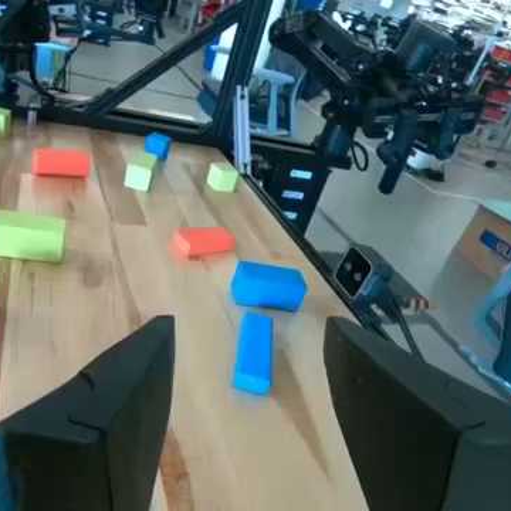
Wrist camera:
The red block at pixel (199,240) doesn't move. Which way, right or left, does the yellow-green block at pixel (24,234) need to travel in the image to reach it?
right
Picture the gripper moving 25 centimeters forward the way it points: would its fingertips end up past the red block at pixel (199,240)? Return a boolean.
false
